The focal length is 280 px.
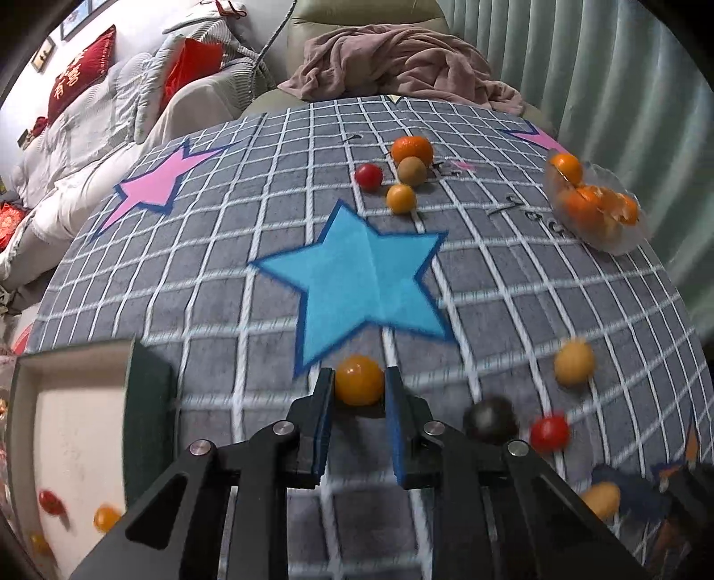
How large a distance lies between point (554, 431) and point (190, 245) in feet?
0.878

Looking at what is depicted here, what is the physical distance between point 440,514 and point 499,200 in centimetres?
24.0

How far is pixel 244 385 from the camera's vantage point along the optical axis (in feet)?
0.417

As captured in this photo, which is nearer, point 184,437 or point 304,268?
point 184,437

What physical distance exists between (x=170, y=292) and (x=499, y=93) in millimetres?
962

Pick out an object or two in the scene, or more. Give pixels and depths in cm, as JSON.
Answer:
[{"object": "small orange tomato", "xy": [359, 379], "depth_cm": 11.1}, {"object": "blue star", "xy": [357, 277], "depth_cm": 16.4}, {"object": "green-rimmed box", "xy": [147, 401], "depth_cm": 10.1}, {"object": "worktop", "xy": [267, 188], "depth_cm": 22.4}]

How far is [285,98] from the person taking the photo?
0.579 metres

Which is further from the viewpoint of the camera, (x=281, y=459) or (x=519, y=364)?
(x=519, y=364)

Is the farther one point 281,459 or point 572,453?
point 572,453

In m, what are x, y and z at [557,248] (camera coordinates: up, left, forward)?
(0.046, -0.160, 0.179)

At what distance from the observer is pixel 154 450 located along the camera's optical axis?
0.093 metres

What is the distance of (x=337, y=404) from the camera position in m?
0.123

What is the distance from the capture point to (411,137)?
215 millimetres

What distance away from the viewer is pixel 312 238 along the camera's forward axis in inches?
7.26

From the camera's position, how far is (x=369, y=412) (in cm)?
12.1

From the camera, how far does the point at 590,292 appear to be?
15.5 cm

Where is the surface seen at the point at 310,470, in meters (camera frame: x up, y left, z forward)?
(-0.046, 0.014, 0.066)

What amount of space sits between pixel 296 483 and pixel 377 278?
12.1 centimetres
